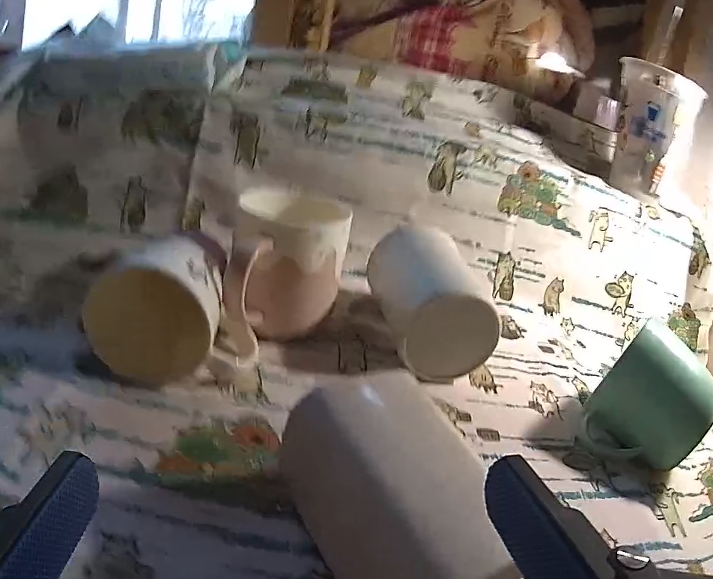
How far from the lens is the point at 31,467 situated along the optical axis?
0.173m

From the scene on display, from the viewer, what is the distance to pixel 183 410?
242 mm

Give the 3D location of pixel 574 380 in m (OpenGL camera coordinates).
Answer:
(0.194, -0.076, -0.369)

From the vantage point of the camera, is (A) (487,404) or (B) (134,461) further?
(A) (487,404)

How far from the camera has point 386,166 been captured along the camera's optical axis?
440 mm

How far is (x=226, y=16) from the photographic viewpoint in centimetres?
138.9

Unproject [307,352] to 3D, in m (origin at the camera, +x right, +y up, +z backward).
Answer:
(-0.035, -0.044, -0.323)

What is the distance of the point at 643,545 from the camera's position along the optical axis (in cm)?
21.0

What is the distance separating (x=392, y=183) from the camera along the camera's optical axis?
1.462ft

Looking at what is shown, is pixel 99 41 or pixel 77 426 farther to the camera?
pixel 99 41

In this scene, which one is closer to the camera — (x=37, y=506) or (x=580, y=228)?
(x=37, y=506)

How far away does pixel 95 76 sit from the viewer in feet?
1.249

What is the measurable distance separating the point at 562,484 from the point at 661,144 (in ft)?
1.319

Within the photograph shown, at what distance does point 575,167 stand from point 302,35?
1.238 feet

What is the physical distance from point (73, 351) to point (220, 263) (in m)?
0.117

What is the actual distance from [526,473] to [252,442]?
17.3 centimetres

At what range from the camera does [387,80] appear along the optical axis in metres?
0.549

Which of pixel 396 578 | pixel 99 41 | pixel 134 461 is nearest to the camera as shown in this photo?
pixel 396 578

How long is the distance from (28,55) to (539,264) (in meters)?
0.617

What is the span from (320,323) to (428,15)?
1.535ft

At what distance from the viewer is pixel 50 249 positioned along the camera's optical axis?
388mm

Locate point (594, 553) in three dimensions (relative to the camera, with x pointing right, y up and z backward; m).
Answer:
(0.046, -0.047, -0.067)

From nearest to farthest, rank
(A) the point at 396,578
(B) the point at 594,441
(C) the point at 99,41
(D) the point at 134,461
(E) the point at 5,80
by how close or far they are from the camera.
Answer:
(A) the point at 396,578
(D) the point at 134,461
(B) the point at 594,441
(E) the point at 5,80
(C) the point at 99,41
